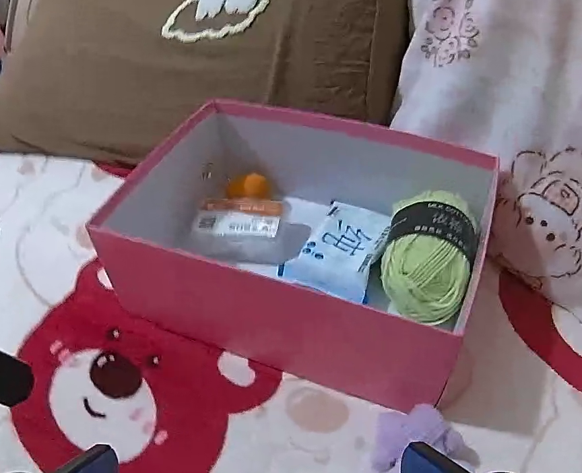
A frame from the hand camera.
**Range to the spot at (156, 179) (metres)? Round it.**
0.44

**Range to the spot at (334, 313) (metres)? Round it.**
0.31

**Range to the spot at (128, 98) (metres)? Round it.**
0.58

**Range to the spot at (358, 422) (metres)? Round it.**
0.35

